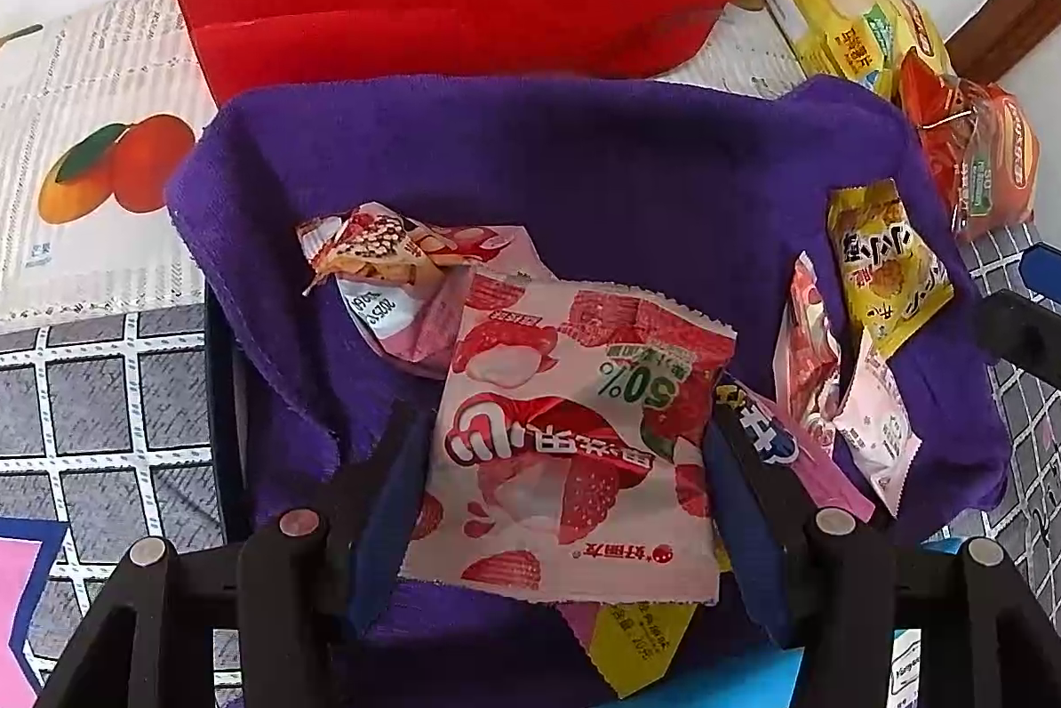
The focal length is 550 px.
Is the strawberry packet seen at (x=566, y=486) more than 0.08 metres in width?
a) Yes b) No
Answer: b
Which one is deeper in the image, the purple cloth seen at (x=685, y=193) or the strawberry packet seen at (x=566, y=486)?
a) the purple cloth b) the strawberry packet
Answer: a
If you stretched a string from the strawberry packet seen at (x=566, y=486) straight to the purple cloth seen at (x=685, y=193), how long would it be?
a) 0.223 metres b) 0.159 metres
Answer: b
